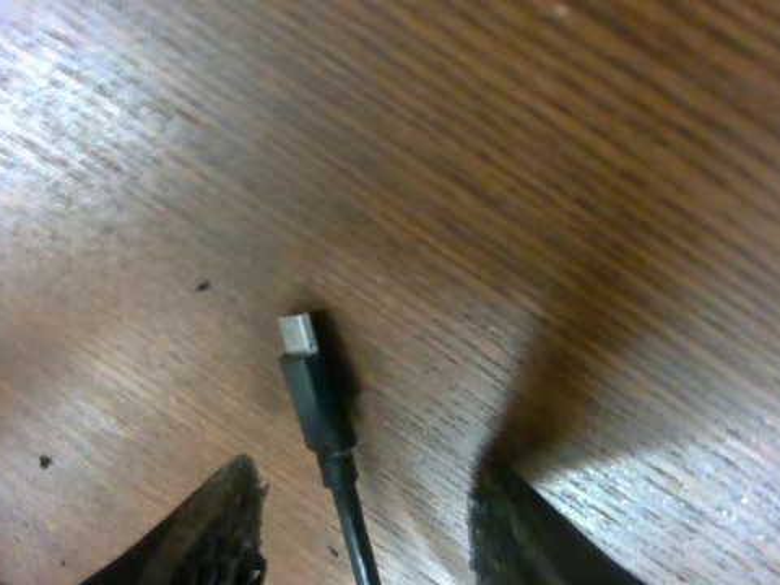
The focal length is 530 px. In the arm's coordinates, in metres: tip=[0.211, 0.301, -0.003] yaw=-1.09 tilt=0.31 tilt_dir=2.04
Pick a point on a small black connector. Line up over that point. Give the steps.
Small black connector: at (317, 397)
Spot straight below the gripper: (382, 459)
Error right in the image ~ -0.009 m
Error up in the image ~ 0.017 m
Image right, in the arm's axes = (cos(yaw), sin(yaw)) = (cos(-1.09), sin(-1.09)) = (0.462, -0.887)
Image up, in the arm's axes = (-sin(yaw), cos(yaw)) = (0.887, 0.462)
Move = error right * image right + error up * image up = -0.009 * (0.462, -0.887) + 0.017 * (0.887, 0.462) = (0.011, 0.016) m
Target = tip + move = (0.211, 0.301) + (0.011, 0.016) = (0.222, 0.317) m
Distance to move = sqrt(0.011**2 + 0.016**2) = 0.019 m
Already lined up (within 0.02 m)? 0.019 < 0.02, so yes
